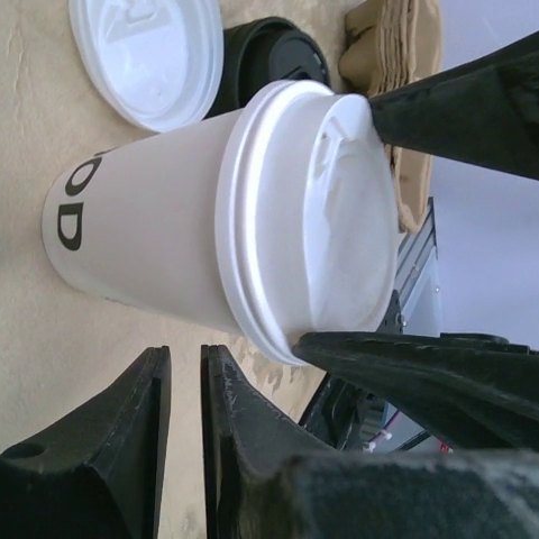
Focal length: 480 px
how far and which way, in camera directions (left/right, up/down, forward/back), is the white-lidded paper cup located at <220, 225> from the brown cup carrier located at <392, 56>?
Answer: 5.4 inches left, 6.2 inches down, 9.8 inches back
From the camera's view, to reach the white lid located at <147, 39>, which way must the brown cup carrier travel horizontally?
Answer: Left
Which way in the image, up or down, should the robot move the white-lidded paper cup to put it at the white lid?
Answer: Up
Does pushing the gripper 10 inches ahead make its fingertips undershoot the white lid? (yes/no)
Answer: No
